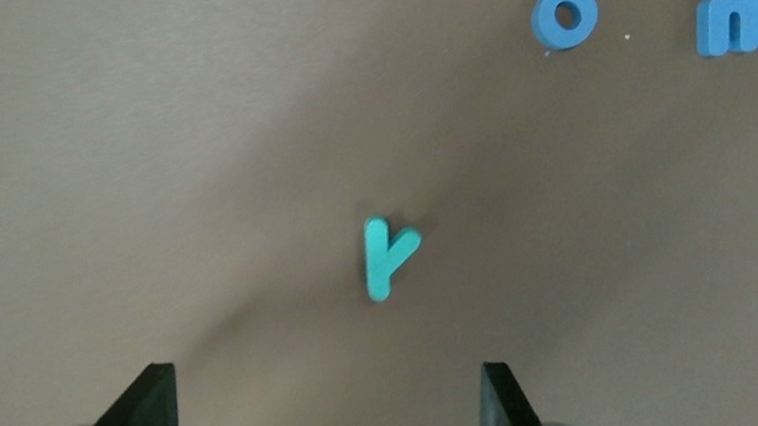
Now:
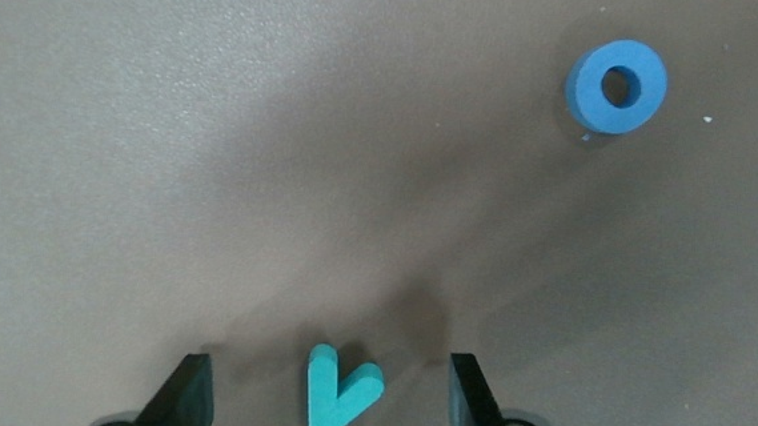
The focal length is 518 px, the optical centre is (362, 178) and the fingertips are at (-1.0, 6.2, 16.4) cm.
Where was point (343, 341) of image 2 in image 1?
[388, 211]
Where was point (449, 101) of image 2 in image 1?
[453, 33]
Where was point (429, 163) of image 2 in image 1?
[442, 78]
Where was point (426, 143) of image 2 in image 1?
[440, 63]
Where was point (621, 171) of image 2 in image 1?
[573, 75]
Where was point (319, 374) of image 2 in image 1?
[373, 235]
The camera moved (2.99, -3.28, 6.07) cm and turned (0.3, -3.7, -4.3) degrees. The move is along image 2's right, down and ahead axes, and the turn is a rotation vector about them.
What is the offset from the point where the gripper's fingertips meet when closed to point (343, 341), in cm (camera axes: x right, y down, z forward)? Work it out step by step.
Match in image 1: (388, 211)
Lens distortion: small
Corrected for the turn = (388, 211) rotated by (-0.3, 3.7, 4.3) degrees = (419, 217)
Disparity in y = 217 - 341 = -124 px
Pixels from centre = 217 - 178 = 39 px
Depth = (focal length * move down - pixels from centre * move ahead) / disparity = (518 * (-3.28) - 39 * 6.07) / (-124) = (-1699.04 - 236.73) / (-124) = -1935.77 / (-124) = 15.6 cm
Right of the camera = (x - centre x) * depth / focal length = (343 - 362) * 15.6 / 518 = -0.6 cm
Down from the camera = (y - centre y) * depth / focal length = (341 - 178) * 15.6 / 518 = 4.9 cm
From the fingertips = (right, down, depth) - fingertips = (-0.6, 4.9, 15.6) - (-1.0, 6.2, 16.4) = (0.4, -1.3, -0.8) cm
Would the fingertips close on that exact spot? maybe
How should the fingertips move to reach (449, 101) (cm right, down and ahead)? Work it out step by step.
Match in image 1: (453, 33)
Lens distortion: small
Corrected for the turn = (453, 33) rotated by (-0.3, 3.7, 4.3) degrees = (498, 42)
Disparity in y = 42 - 101 = -59 px
Pixels from centre = 42 - 178 = -136 px
Depth = (focal length * move down - pixels from centre * move ahead) / disparity = (518 * (-3.28) - (-136) * 6.07) / (-59) = (-1699.04 - (-825.52)) / (-59) = -873.52 / (-59) = 14.8 cm
Right of the camera = (x - centre x) * depth / focal length = (449 - 362) * 14.8 / 518 = 2.5 cm
Down from the camera = (y - centre y) * depth / focal length = (101 - 178) * 14.8 / 518 = -2.2 cm
From the fingertips = (right, down, depth) - fingertips = (2.5, -2.2, 14.8) - (-1.0, 6.2, 16.4) = (3.5, -8.4, -1.6) cm
Would the fingertips close on that exact spot? no
